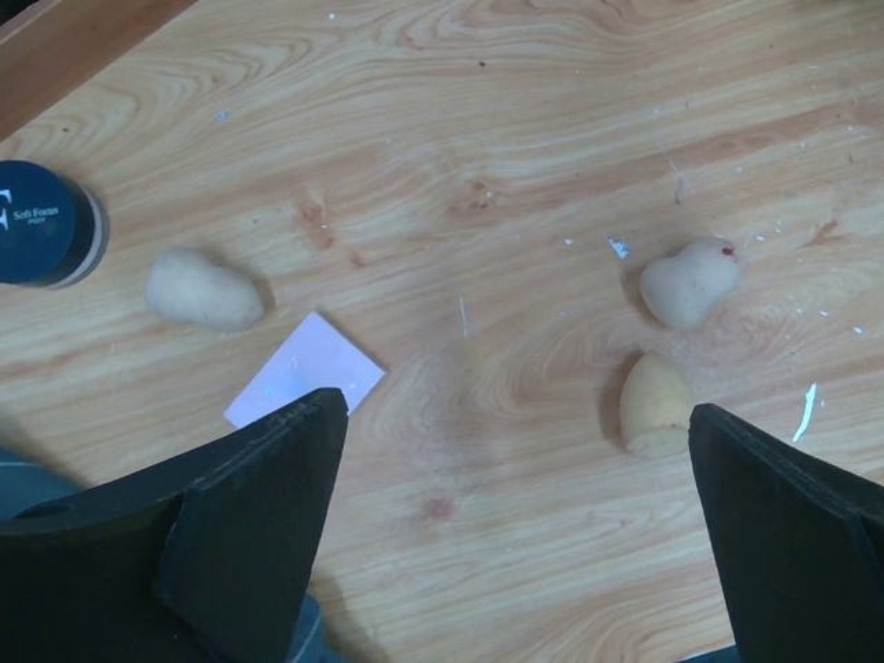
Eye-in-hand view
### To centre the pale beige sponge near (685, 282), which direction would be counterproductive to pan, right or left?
Left.

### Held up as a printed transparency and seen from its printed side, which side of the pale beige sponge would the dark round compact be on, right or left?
Left.

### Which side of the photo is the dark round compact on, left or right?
Left.

